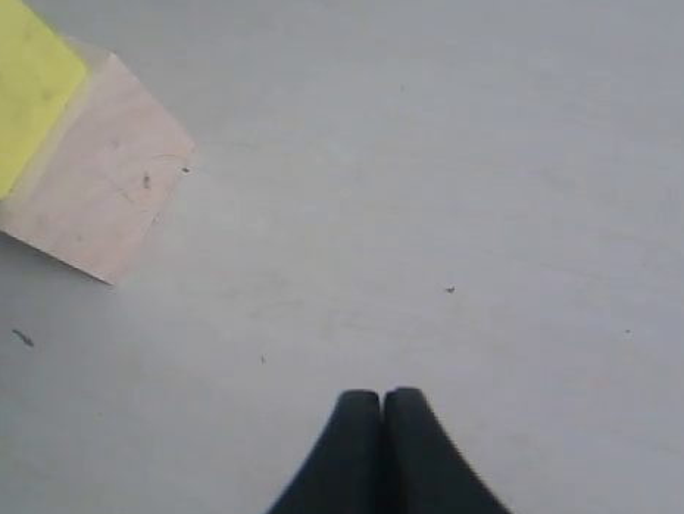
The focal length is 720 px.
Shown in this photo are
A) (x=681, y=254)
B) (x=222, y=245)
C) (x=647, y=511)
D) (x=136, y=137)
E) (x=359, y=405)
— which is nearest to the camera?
(x=359, y=405)

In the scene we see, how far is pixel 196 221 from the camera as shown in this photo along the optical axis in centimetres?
34.5

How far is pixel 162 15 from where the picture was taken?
1.265 feet

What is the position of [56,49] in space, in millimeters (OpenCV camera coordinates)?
(-103, -75, 268)

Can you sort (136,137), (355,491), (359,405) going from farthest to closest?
(136,137) → (359,405) → (355,491)

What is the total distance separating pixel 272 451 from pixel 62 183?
0.136 meters

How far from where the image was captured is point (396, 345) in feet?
1.005

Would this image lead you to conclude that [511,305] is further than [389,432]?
Yes

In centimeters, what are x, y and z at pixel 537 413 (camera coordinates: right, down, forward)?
(7.7, 6.2, 28.6)

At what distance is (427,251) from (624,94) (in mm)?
112

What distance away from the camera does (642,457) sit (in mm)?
273

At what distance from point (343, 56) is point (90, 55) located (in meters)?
0.121

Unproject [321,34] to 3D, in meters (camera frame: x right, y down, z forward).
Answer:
(-0.010, -0.111, 0.361)

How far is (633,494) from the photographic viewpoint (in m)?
0.270

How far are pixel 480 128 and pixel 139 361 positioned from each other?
18.6 centimetres

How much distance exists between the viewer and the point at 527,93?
328 mm

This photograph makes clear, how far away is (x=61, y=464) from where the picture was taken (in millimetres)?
325

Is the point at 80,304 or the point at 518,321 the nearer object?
the point at 518,321

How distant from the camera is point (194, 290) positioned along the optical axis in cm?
33.5

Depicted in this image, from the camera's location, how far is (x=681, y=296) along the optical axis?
287 millimetres

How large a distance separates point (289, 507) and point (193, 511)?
0.242m

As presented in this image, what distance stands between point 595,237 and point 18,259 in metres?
0.269

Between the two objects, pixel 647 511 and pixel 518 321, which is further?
pixel 518 321
